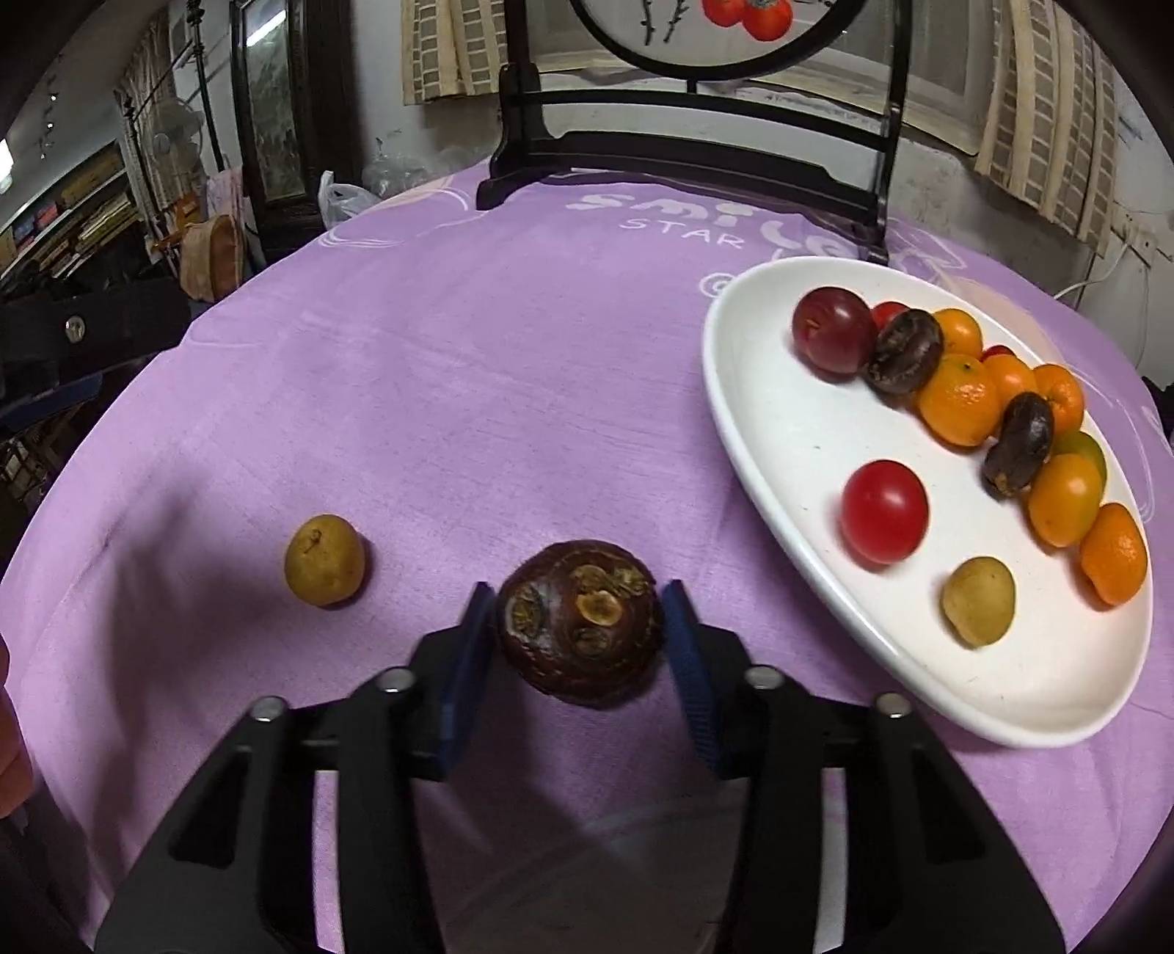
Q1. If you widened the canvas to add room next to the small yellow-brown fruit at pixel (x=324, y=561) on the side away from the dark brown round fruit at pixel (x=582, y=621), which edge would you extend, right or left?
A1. left

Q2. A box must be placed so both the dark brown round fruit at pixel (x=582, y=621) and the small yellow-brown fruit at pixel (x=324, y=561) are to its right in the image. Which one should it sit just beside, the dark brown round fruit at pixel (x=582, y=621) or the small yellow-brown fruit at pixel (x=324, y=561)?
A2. the small yellow-brown fruit

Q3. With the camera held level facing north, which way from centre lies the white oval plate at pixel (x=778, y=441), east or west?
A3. east

